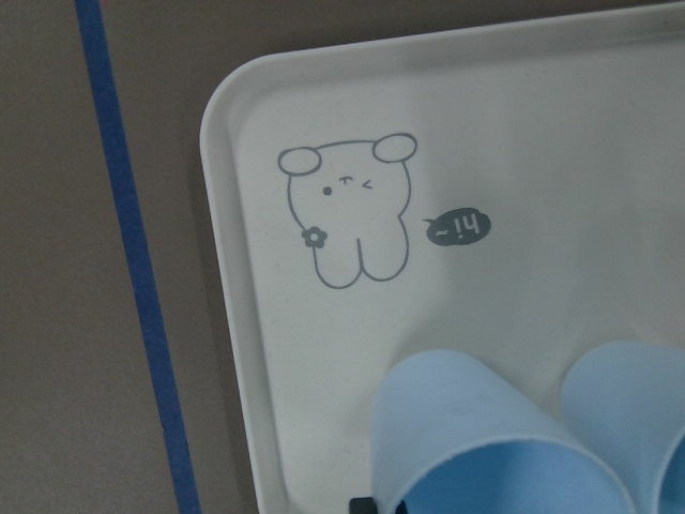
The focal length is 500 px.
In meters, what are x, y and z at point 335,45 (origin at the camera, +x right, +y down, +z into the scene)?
(-0.003, -0.093, 0.215)

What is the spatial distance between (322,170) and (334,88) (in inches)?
1.39

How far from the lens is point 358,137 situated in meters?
0.217

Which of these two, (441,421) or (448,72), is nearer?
(441,421)

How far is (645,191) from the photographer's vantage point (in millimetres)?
224

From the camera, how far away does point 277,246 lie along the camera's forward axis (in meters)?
0.220

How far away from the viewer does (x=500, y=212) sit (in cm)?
22.2

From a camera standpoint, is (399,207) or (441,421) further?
(399,207)

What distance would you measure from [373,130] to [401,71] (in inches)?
1.09

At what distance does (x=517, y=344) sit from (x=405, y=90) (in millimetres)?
125

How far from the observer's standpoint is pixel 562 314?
0.748 feet

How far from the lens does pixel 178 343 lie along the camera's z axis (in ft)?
0.737

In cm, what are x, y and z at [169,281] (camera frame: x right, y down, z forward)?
(-7.7, 0.9, 22.2)

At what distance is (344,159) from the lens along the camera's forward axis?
0.713 feet

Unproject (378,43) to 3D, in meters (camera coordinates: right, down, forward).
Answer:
(0.015, -0.090, 0.207)

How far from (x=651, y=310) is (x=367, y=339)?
0.132 m

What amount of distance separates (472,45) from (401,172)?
60 millimetres

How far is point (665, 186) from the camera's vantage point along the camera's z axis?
224 millimetres

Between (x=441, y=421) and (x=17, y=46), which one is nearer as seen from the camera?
(x=441, y=421)

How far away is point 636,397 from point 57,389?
0.786ft

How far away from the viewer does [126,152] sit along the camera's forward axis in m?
0.216
